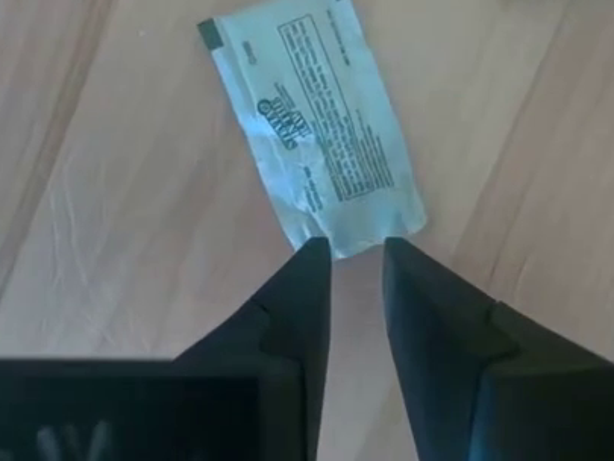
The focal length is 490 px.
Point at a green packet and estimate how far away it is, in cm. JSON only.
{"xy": [290, 49], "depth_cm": 11.1}
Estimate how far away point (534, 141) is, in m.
0.114
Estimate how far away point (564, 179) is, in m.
0.114
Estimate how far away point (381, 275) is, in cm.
11.5
